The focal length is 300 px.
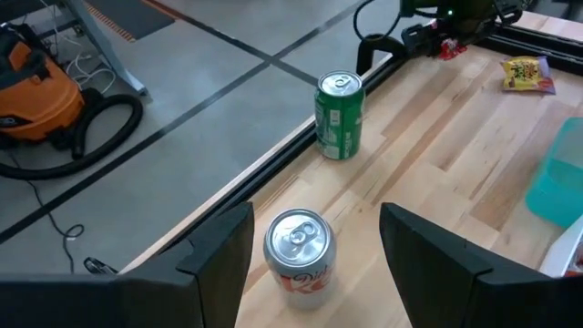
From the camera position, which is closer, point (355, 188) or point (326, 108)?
point (326, 108)

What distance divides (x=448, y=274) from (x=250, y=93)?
6.574 feet

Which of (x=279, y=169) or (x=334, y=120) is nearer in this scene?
(x=334, y=120)

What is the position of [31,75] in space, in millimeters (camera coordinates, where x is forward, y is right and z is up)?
(1539, -1380, 482)

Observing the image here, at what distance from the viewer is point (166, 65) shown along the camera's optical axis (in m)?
2.30

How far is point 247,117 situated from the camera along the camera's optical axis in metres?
1.81

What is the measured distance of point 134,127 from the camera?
71.31 inches

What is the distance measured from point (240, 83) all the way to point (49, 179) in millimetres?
1244

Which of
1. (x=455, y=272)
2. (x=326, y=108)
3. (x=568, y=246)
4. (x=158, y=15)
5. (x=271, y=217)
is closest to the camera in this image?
(x=455, y=272)

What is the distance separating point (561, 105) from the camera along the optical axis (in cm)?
47.3

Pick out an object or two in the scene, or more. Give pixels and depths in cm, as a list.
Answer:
- silver can (296, 251): 24.1 cm
- green can (339, 115): 37.1 cm

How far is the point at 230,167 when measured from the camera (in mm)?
1571

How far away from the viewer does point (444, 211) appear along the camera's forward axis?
0.38 m

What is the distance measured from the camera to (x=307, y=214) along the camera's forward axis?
0.858 feet

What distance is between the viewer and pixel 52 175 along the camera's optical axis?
156.4 cm

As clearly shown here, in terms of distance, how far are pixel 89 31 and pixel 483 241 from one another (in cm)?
243.4

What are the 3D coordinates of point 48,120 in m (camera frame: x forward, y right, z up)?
(1.663, -1.393, 0.261)

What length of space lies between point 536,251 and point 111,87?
2.46 m
